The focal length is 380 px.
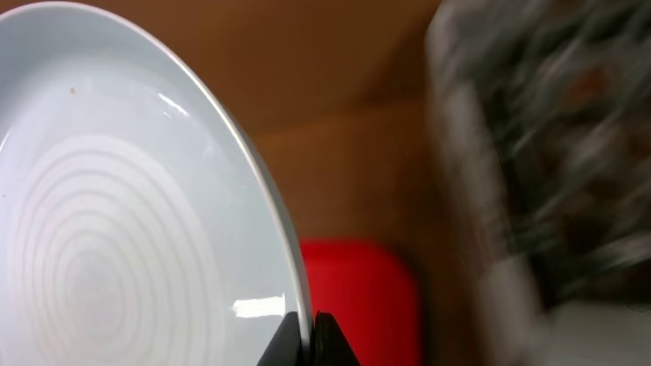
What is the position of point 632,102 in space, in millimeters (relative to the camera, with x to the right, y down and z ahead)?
(203, -53, 258)

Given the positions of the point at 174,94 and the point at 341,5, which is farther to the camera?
the point at 341,5

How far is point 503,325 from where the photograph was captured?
18.6 cm

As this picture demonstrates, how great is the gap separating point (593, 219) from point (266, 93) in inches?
9.95

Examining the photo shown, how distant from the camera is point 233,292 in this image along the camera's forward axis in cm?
11.4

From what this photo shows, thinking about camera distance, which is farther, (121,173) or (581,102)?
(581,102)

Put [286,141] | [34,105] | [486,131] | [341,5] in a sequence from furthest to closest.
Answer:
[286,141]
[486,131]
[341,5]
[34,105]

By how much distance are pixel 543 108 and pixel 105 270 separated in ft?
0.945

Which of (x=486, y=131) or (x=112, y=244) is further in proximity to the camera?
(x=486, y=131)

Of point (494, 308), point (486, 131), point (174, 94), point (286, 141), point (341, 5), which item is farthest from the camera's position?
point (286, 141)

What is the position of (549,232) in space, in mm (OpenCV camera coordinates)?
(147, 33, 254)

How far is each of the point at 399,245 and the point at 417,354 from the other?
7.8cm

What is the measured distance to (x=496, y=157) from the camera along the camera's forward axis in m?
0.279

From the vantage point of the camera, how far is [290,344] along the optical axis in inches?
2.83

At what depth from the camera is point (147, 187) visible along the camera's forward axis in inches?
4.97

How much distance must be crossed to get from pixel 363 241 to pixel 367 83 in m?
0.130

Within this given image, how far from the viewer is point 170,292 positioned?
12.2 cm

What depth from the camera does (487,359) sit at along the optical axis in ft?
0.820

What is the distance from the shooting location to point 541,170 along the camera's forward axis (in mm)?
267

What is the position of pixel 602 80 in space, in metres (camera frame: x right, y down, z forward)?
(0.189, -0.070, 0.266)

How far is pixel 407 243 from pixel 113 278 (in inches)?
8.40

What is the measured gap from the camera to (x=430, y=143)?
31.4 cm

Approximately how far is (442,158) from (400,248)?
8.0cm
